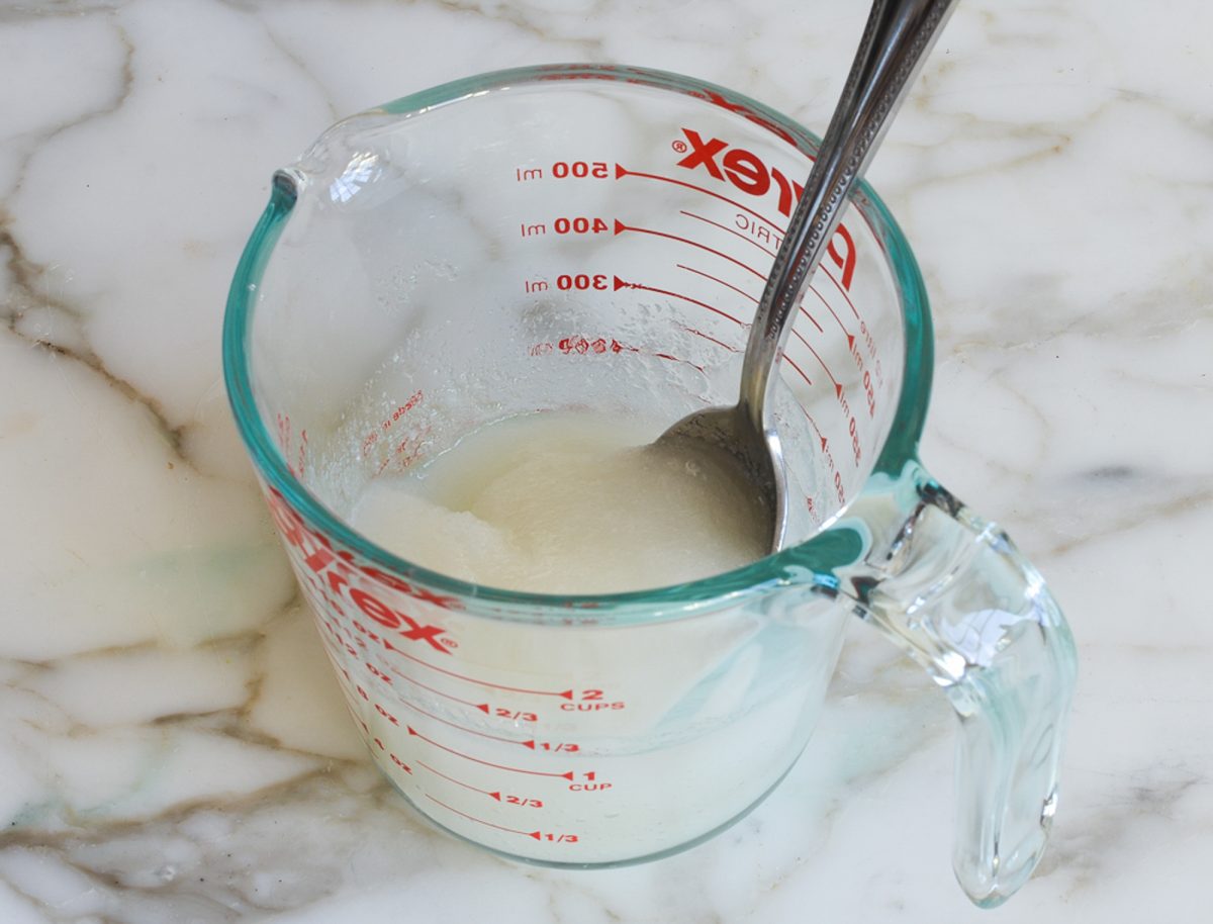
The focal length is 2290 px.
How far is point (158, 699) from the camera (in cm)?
40.5
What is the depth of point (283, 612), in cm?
41.6
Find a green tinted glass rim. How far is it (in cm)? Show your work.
Pixel: (621, 603)
Edges: (223, 341), (927, 399)
Size in pixels = sqrt((927 - 223)**2 + (399 - 341)**2) = 706 px
Physical size ~ 10.3 cm
Depth = focal length * physical size / size in pixels = 2290 * 10.3 / 706 = 33.4 cm
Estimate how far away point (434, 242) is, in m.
0.41
